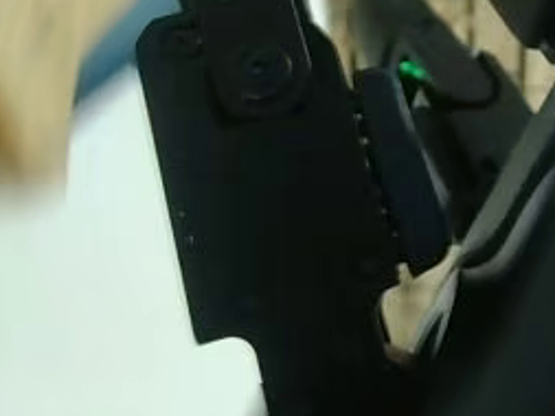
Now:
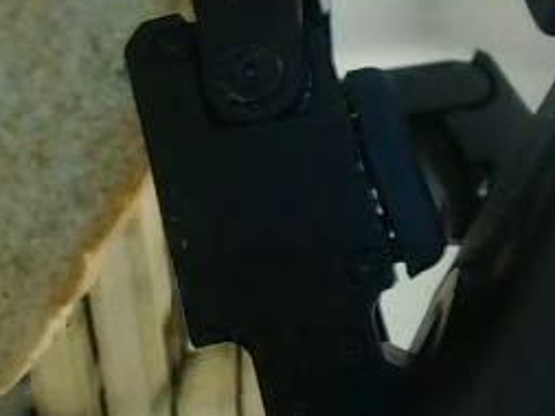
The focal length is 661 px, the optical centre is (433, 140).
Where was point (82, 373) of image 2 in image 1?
hidden
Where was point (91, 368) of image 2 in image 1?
hidden
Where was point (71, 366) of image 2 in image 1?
hidden
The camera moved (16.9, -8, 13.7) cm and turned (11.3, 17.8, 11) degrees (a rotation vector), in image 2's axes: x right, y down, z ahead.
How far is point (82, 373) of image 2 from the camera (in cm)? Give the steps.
Match in image 1: hidden, so can't triangulate
Estimated depth ≈ 297.4 cm
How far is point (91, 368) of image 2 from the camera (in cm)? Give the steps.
Match in image 1: hidden, so can't triangulate
Estimated depth ≈ 297.9 cm
